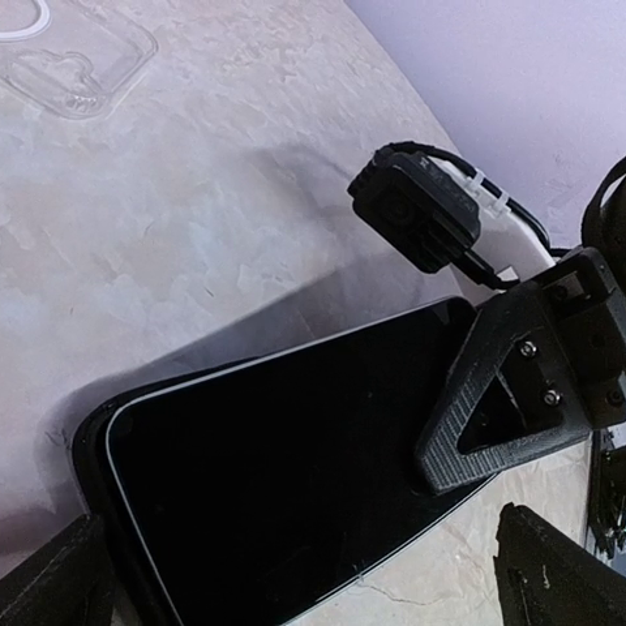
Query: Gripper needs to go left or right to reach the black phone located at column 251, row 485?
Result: Left.
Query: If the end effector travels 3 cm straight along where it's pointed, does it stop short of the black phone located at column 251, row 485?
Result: No.
